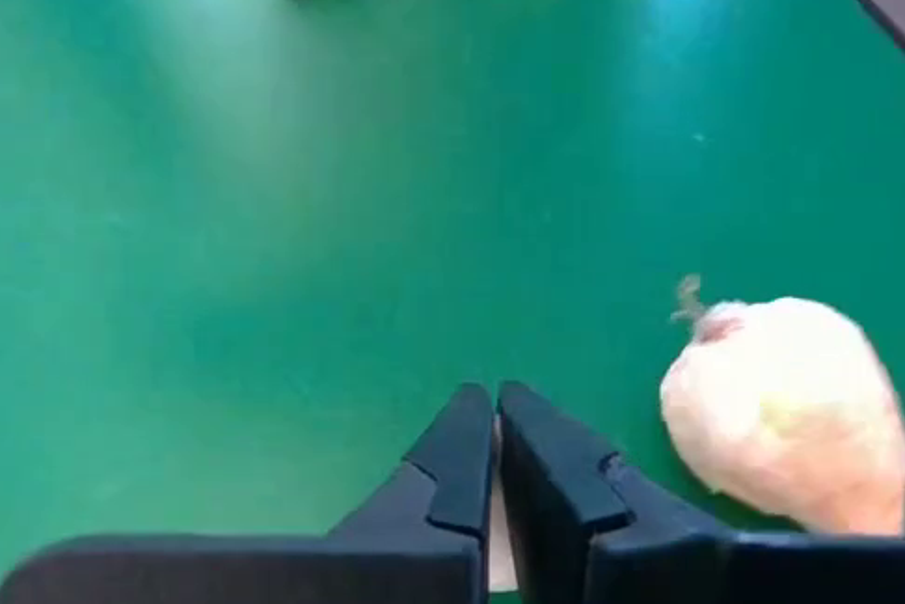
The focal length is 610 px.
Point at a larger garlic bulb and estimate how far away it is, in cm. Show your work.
Location: (790, 416)
Edge pixels: (781, 515), (792, 299)
Size in the image = sqrt((792 - 781)**2 + (515 - 299)**2) = 216 px
Physical size ~ 4.5 cm
Distance from the camera = focal length * physical size / size in the image = 610 * 4.5 / 216 = 12.7 cm
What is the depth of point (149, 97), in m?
0.202
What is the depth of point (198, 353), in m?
0.157
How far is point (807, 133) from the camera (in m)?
0.211
